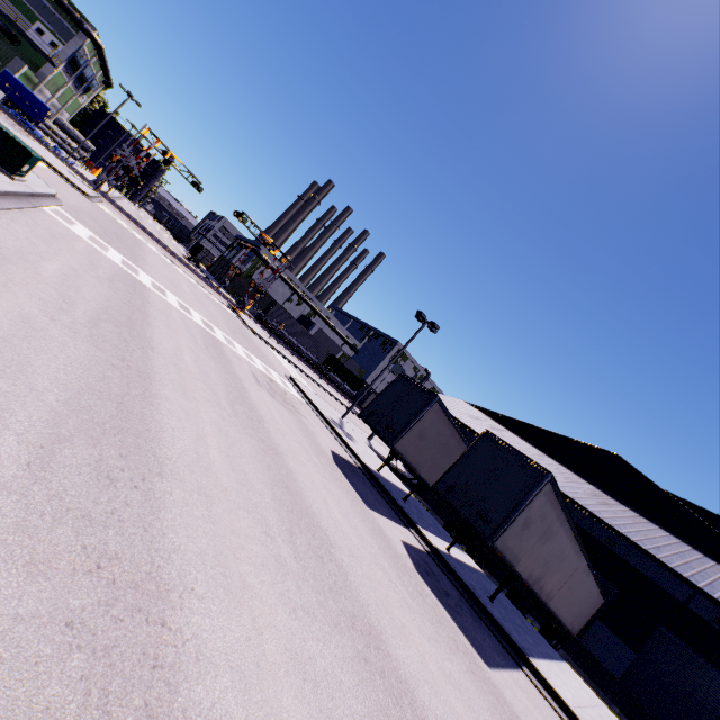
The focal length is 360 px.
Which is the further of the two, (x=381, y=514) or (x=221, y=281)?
(x=221, y=281)

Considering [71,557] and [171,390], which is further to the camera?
[171,390]

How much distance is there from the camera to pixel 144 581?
3324mm

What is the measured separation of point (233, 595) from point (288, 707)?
1163mm

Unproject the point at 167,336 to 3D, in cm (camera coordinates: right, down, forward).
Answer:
(-585, -70, 1091)

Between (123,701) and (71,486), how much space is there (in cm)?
203

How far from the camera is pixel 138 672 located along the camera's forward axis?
2.65 meters

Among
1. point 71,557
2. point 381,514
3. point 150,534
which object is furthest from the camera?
point 381,514

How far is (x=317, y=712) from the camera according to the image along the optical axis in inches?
139

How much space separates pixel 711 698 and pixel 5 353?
91.3ft

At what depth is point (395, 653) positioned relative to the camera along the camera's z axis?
5.52 m

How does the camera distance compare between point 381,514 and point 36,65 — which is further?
point 36,65

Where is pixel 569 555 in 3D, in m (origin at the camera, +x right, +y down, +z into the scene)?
(8.23, 7.65, 14.12)

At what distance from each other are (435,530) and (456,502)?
5516mm

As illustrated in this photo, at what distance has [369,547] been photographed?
28.4 ft

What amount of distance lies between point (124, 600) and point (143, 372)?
522 cm

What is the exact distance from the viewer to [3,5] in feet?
141

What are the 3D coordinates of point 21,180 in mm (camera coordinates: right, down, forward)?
(-11702, -6211, 12461)

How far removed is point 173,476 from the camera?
507cm

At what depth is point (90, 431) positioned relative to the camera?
4539 mm

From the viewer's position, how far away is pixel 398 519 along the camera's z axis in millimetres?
13758

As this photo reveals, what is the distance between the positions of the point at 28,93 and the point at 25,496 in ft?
170

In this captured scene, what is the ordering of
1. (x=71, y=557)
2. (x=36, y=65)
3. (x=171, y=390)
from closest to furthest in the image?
(x=71, y=557)
(x=171, y=390)
(x=36, y=65)
